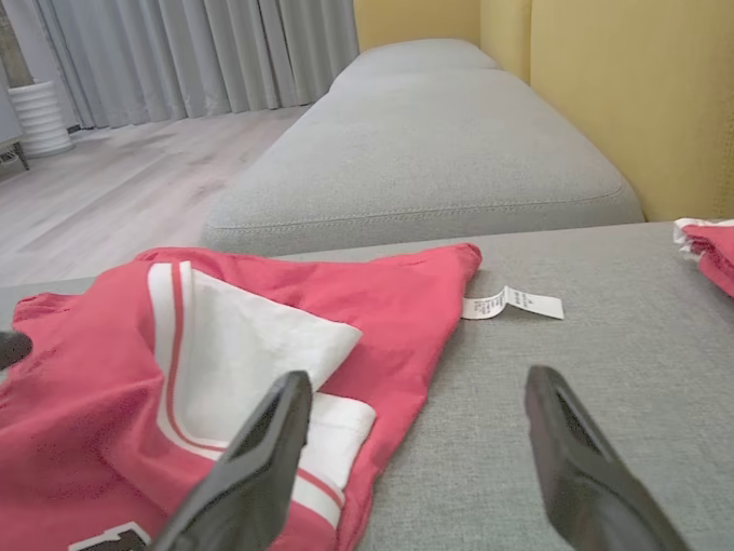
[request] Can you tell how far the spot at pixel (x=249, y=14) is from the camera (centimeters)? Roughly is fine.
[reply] 353 centimeters
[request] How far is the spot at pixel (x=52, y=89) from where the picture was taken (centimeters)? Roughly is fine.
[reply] 315 centimeters
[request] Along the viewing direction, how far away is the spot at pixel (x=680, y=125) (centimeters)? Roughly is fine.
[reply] 58 centimeters
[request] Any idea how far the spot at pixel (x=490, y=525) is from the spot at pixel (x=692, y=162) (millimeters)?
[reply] 539 millimeters
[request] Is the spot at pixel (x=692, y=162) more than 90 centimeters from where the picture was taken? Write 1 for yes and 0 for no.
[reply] 0
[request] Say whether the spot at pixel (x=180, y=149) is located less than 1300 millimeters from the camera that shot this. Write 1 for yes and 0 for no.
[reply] 0
